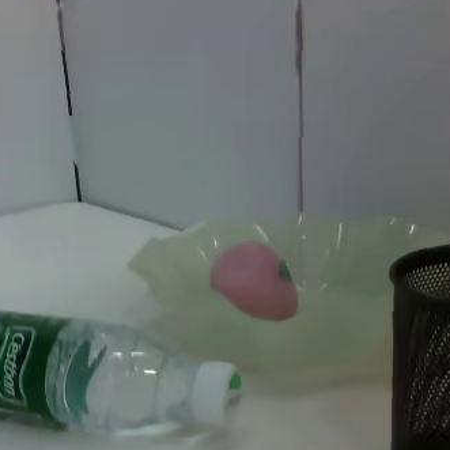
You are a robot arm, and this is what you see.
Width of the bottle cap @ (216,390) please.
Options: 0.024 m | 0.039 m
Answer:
0.024 m
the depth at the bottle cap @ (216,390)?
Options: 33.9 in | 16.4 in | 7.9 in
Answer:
16.4 in
